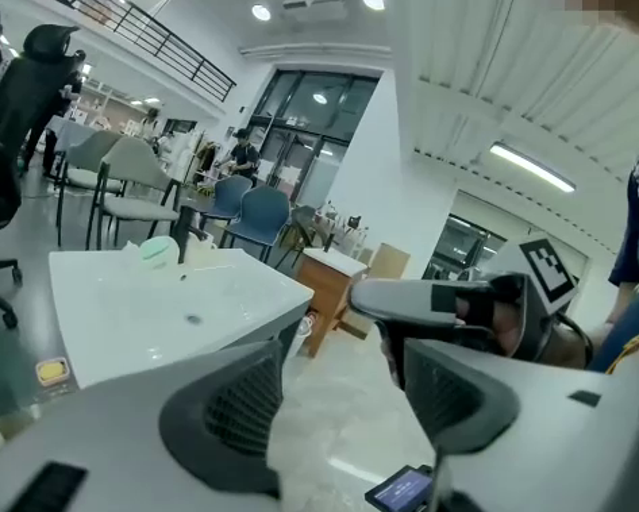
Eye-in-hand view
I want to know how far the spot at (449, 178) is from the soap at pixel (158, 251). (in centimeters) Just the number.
418.2
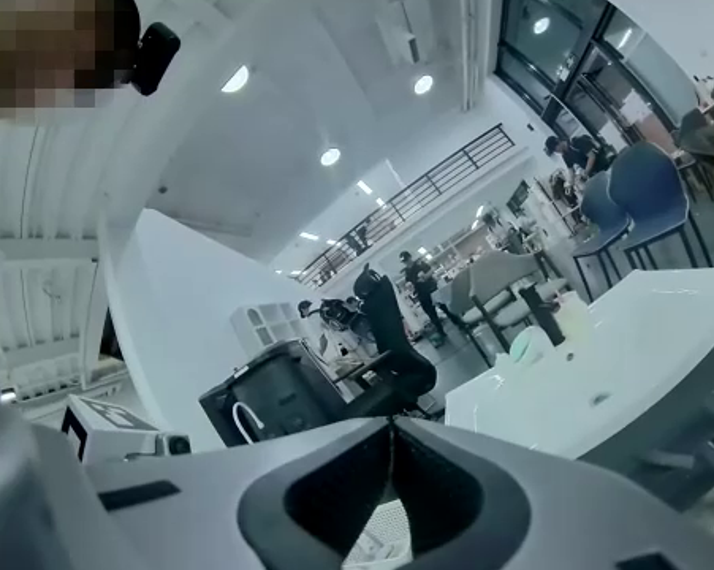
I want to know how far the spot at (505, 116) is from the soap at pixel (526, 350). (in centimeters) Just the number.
691.4
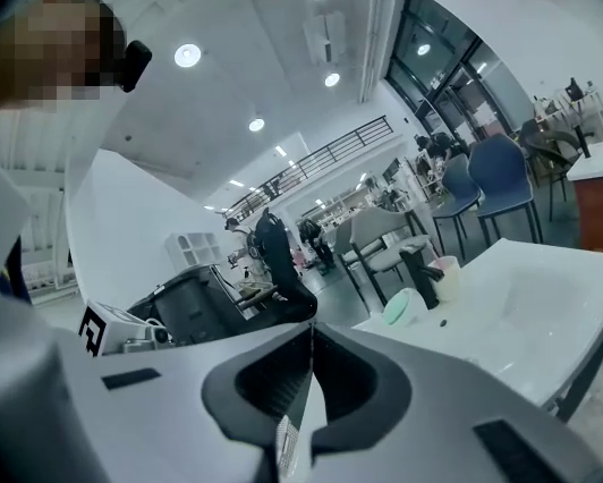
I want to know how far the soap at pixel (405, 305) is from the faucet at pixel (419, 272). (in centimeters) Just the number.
8.8
